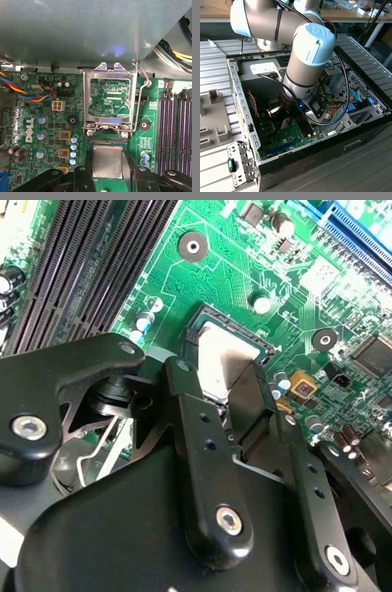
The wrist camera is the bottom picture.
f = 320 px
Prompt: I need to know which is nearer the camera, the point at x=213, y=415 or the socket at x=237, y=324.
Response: The point at x=213, y=415, I think.

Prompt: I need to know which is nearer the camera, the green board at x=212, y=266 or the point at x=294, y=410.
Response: The green board at x=212, y=266, I think.

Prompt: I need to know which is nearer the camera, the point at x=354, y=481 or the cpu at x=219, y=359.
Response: The point at x=354, y=481, I think.

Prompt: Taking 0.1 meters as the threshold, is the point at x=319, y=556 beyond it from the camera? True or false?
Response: false

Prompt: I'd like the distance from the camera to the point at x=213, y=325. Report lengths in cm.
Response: Close to 14.4 centimeters.

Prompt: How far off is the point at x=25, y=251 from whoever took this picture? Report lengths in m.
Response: Depth: 0.131 meters.

